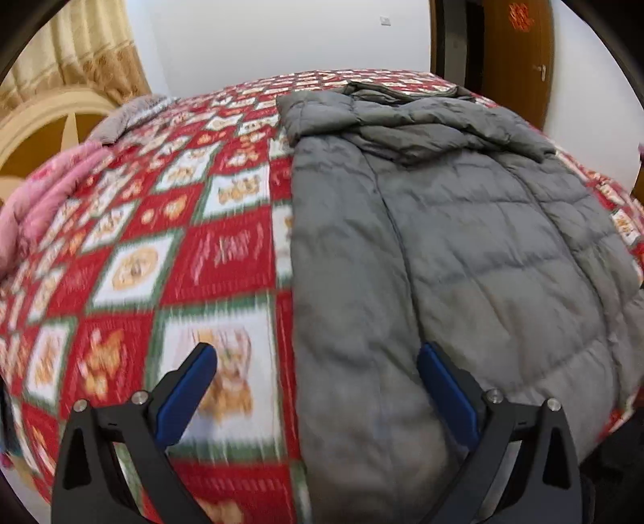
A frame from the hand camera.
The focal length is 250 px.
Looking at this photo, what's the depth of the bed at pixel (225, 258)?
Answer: 18.1 centimetres or so.
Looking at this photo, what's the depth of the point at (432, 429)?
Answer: 8.0 centimetres or so.
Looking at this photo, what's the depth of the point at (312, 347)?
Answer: 10.6 centimetres or so.
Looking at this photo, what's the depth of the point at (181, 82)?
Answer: 149.2 centimetres or so.
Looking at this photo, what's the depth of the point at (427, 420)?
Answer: 8.3 centimetres or so.
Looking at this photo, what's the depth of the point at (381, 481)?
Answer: 6.9 centimetres or so.
